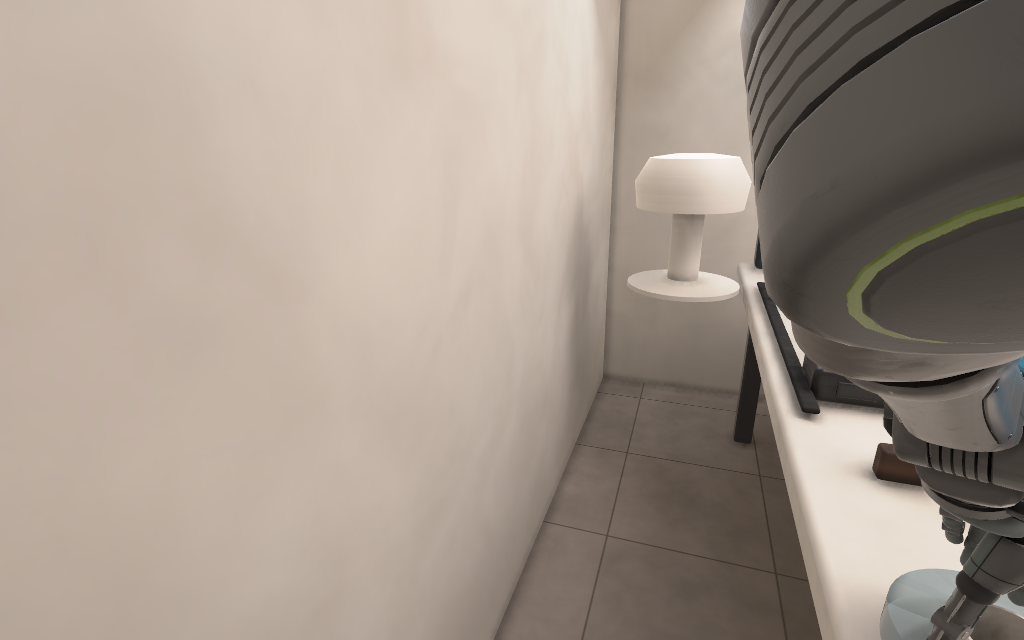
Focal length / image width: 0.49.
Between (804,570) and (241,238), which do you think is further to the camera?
(804,570)

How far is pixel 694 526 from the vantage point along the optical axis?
5.708ft

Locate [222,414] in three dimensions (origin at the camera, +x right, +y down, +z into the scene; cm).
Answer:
(-26.6, 8.7, 47.8)

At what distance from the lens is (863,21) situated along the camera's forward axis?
10.0cm

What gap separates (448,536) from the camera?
1.008 m

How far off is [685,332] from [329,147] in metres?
2.298

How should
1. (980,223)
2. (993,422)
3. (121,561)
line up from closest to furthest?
1. (980,223)
2. (993,422)
3. (121,561)

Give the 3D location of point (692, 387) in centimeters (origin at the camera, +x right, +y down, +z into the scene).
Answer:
(92.7, 34.7, 267.7)

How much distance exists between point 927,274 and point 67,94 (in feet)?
1.510

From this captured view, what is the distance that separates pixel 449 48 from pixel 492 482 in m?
0.909

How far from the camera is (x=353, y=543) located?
70.1cm

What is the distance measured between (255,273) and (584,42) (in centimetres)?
153.5

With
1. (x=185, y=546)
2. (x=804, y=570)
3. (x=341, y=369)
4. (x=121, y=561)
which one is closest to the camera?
(x=121, y=561)

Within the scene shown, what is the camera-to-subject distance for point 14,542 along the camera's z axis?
334 mm

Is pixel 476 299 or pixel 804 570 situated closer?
pixel 476 299

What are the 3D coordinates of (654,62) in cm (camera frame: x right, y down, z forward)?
(62.0, -112.1, 226.9)

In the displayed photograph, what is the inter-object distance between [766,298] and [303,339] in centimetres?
139.0

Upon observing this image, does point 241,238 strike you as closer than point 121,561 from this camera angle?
No

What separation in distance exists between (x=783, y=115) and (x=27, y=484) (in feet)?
1.513

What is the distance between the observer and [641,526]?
1.744 metres

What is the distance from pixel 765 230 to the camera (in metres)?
0.123

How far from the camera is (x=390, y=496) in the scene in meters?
0.782

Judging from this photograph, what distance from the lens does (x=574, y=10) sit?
152.6cm
